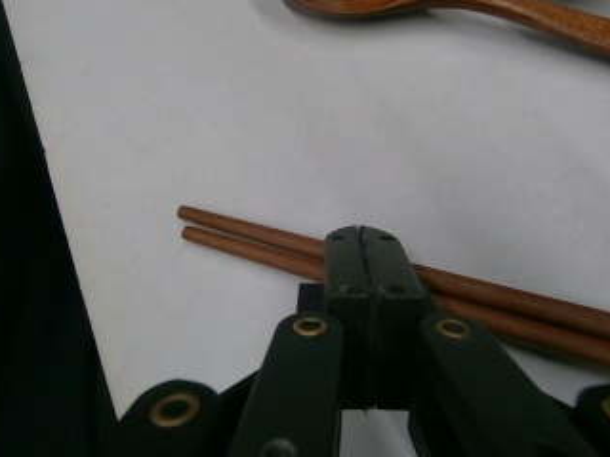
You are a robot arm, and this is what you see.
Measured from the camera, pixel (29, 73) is 17.1 cm away.
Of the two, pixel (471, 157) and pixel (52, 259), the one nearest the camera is pixel (471, 157).
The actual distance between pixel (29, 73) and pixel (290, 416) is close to 18.5 cm.
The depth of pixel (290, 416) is 5.1 cm.
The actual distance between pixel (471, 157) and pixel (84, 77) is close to 15.0 cm.
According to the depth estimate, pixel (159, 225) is 13.2 cm from the camera.
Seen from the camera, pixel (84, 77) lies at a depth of 16.6 cm.
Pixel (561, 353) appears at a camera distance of 8.4 cm.
